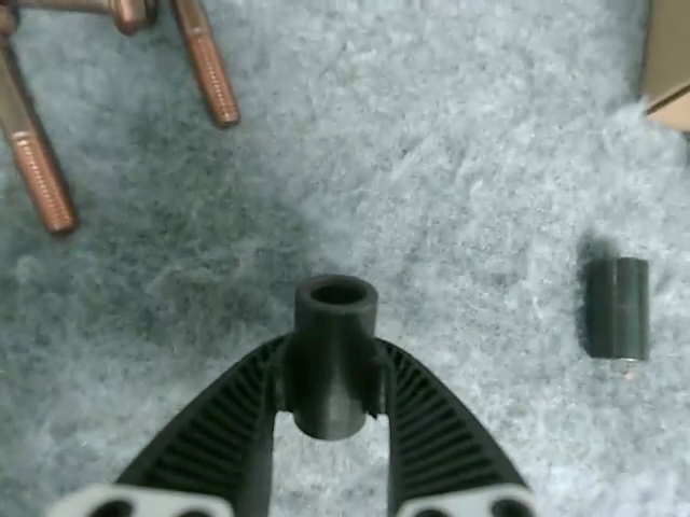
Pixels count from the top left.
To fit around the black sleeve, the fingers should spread 2.2 centimeters.
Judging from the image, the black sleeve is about 3.8 centimeters long.
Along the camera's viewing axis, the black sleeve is 10.1 centimeters out.
